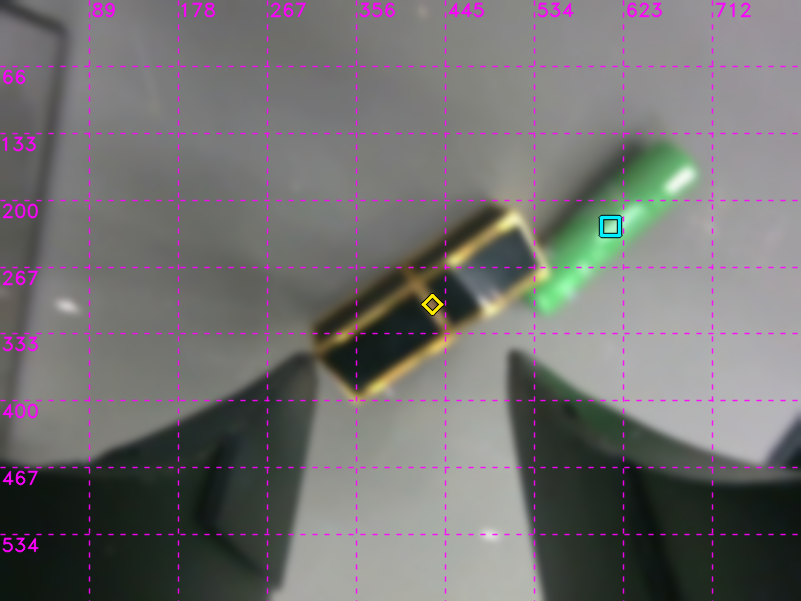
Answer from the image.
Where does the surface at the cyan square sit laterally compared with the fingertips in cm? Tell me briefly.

Maybe 6.4 cm right.

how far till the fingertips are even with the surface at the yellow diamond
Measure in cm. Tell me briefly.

Close to 1.5 cm.

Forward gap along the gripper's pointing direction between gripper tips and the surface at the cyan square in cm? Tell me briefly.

3.9 cm from the fingertips.

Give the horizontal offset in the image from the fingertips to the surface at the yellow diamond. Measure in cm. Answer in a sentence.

That's 0.7 cm right.

